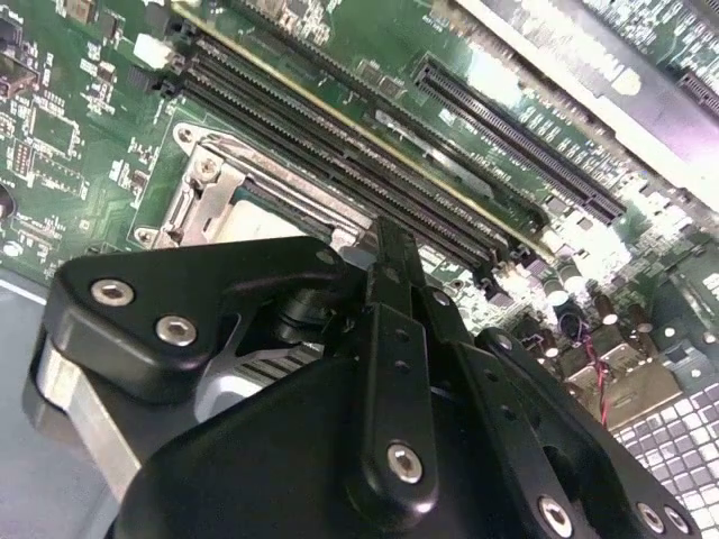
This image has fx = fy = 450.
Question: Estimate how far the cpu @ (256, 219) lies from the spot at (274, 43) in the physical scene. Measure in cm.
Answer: 6.8 cm

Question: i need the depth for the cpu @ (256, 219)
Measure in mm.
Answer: 179 mm

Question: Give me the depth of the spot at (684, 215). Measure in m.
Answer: 0.168 m

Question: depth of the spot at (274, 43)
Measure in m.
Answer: 0.135 m

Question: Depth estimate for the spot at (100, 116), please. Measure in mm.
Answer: 167 mm

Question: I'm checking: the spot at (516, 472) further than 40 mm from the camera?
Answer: yes

